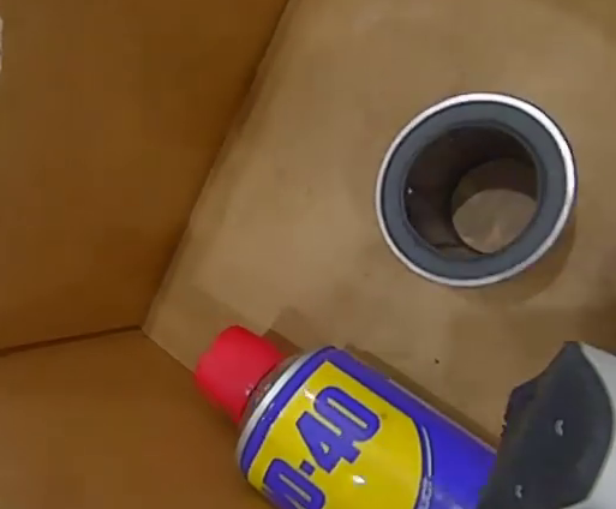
For the surface at (309, 91) versus the surface at (527, 412), the deeper object is the surface at (309, 91).
The surface at (19, 265) sits deeper in the scene than the surface at (53, 39), by 2.9cm.
A straight line from the surface at (309, 91) to the surface at (143, 317) would be 13.9cm long.
The surface at (196, 165) appears at a camera distance of 26.8cm.
The estimated distance from the surface at (285, 417) to the surface at (19, 265) is 11.4cm.
Measured point to point, the surface at (527, 412) and the surface at (196, 165) are 20.3cm apart.
The surface at (285, 417) lies at roughly 19.4cm from the camera.
